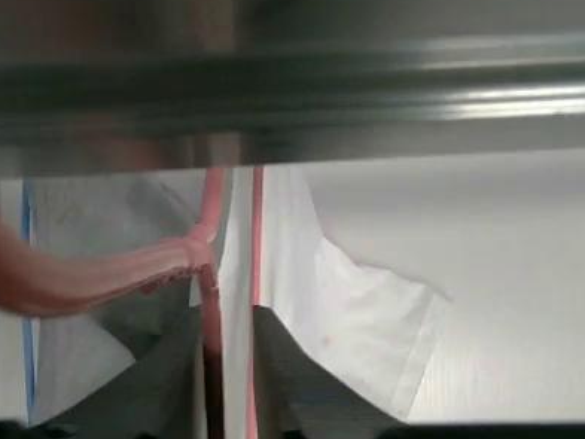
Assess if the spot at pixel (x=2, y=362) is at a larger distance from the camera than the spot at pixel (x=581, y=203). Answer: No.
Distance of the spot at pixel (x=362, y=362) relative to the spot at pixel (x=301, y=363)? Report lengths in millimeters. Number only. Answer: 425
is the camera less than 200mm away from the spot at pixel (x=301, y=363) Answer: Yes.
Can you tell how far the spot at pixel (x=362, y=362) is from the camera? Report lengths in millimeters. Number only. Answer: 513
